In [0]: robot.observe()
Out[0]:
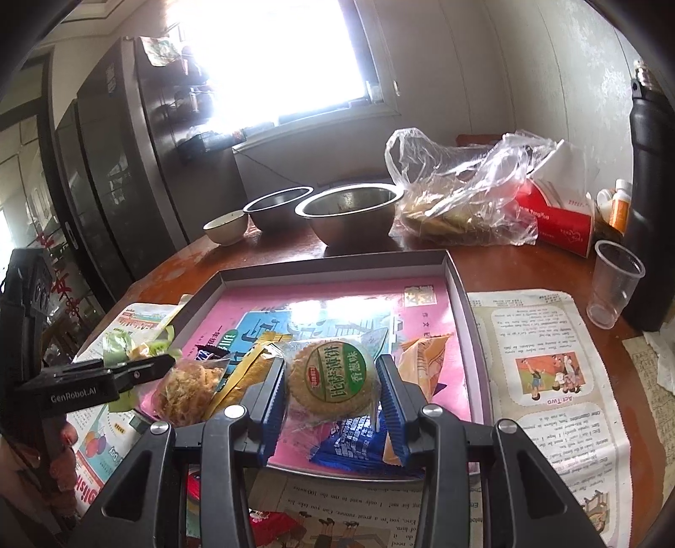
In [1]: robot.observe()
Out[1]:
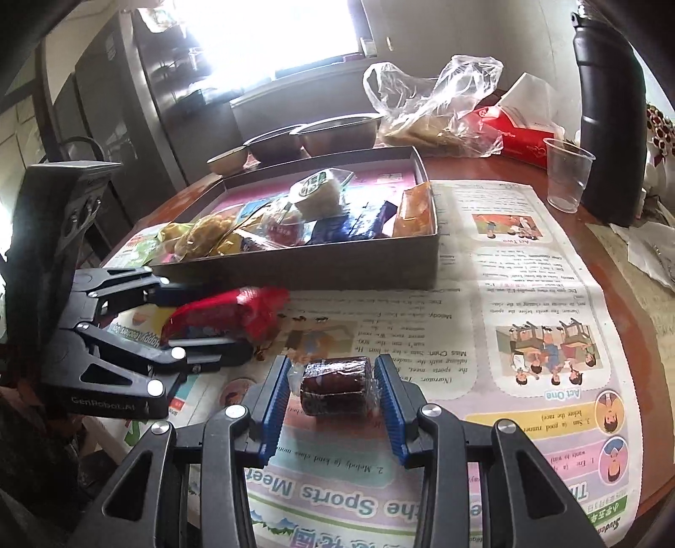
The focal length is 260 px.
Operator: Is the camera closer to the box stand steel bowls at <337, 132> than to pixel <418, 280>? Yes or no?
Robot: no
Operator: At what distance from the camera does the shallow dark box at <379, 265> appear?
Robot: 155 millimeters
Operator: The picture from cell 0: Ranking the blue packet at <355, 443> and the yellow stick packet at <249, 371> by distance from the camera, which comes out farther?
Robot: the yellow stick packet
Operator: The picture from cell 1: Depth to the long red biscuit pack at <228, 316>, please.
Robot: 148 millimeters
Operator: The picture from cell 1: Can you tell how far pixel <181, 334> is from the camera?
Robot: 152 millimeters
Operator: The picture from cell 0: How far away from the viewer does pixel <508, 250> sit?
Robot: 308 millimeters
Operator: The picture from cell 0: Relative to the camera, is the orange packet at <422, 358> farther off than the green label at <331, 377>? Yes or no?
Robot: yes
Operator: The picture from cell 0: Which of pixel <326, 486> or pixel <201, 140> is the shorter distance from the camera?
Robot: pixel <326, 486>
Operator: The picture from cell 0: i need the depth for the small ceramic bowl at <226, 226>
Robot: 513 millimeters
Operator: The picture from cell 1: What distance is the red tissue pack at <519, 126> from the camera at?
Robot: 277 millimeters
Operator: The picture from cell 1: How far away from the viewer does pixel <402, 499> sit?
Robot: 81 millimeters
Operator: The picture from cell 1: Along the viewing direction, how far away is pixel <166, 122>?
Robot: 727 millimeters
